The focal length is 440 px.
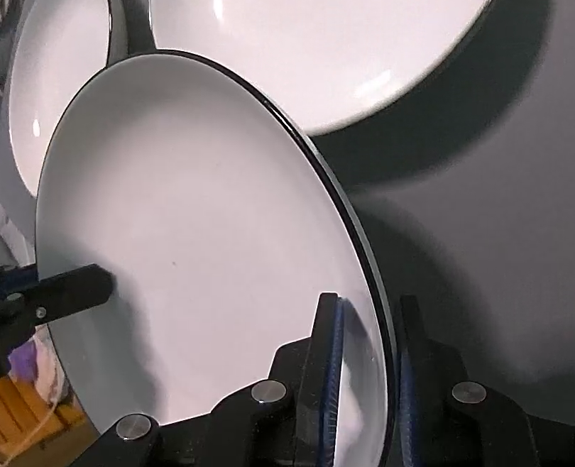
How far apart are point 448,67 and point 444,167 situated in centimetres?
3.5

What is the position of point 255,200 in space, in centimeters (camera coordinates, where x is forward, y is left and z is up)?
(12.2, 0.9, 0.9)

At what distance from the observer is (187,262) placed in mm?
145

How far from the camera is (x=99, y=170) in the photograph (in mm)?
152

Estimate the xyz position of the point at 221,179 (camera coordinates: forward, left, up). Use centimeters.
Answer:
(12.7, 1.9, 1.5)

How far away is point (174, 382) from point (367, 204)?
0.330ft

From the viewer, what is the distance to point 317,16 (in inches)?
6.05

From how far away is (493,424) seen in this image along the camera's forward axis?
2.37 inches

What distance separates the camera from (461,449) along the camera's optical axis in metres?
0.061

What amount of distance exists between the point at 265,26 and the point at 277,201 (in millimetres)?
92

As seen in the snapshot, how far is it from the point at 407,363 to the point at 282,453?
33 millimetres

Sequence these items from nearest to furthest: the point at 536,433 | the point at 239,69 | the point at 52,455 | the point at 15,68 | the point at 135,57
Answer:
the point at 536,433, the point at 135,57, the point at 239,69, the point at 15,68, the point at 52,455

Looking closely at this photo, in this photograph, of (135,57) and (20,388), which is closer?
(135,57)

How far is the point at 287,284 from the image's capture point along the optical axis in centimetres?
12.3

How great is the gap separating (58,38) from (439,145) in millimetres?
278

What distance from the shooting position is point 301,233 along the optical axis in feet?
0.380

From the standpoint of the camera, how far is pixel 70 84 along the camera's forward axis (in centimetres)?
26.5

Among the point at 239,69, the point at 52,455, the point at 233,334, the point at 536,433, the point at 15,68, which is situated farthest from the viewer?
the point at 52,455

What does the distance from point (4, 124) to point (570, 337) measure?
1.565 ft

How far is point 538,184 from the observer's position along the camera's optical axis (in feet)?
0.402

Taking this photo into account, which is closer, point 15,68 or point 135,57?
point 135,57

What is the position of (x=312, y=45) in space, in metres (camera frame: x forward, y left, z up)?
(0.156, -0.008, 0.072)
